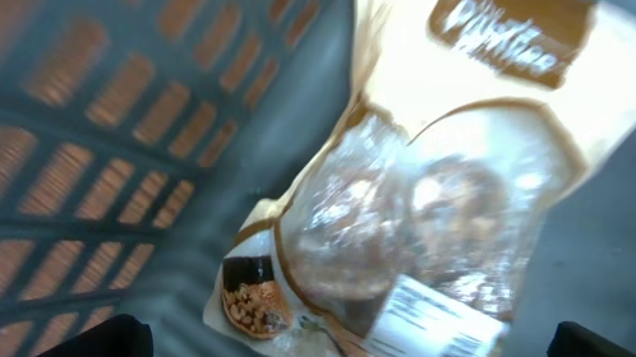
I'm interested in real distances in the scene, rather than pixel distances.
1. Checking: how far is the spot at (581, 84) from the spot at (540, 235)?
2.9 in
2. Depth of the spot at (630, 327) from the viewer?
Somewhere near 7.4 in.
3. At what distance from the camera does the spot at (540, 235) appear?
Its depth is about 7.9 in.
